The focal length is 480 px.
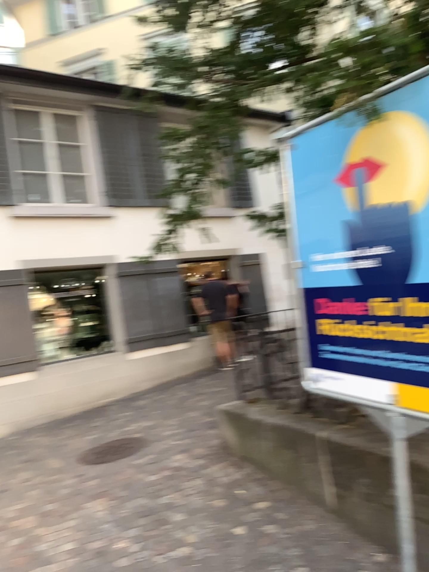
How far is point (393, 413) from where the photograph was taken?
6.29 feet

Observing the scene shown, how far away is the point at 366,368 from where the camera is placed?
204 cm

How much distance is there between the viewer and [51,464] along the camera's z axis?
4.73 metres

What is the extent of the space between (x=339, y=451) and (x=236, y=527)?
842 millimetres

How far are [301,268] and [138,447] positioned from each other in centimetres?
323

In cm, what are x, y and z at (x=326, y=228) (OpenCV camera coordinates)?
(50, -25, 216)

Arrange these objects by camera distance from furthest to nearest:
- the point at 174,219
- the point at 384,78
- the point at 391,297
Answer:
the point at 174,219 → the point at 391,297 → the point at 384,78

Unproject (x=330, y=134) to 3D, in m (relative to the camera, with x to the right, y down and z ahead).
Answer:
(0.50, -0.66, 2.08)

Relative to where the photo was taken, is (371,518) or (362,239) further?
(371,518)

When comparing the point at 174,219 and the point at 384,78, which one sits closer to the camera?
the point at 384,78

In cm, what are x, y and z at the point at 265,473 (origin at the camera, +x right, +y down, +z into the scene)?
(40, 151, 381)

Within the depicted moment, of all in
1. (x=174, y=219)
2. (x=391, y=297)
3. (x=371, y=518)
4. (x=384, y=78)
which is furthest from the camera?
(x=174, y=219)

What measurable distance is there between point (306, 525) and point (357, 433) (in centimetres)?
67

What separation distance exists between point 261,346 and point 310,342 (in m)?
1.86

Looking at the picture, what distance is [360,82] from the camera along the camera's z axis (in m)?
1.73

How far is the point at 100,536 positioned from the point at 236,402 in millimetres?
1841

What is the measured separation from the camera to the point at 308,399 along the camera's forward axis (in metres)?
3.78

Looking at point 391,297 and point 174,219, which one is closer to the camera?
point 391,297

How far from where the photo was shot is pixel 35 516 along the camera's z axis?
3.63 meters

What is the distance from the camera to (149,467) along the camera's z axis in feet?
13.9

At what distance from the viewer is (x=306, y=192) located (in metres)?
2.24

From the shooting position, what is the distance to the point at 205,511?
3363 millimetres

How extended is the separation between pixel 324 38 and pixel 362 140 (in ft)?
6.24
